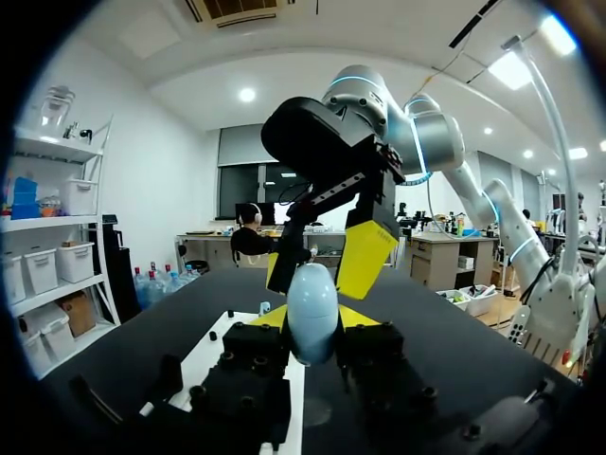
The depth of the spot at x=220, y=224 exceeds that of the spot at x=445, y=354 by 2.79m.
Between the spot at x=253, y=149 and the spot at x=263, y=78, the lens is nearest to the spot at x=263, y=78.
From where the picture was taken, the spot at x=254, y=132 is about 2.96m away.
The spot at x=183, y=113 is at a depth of 2.04m.
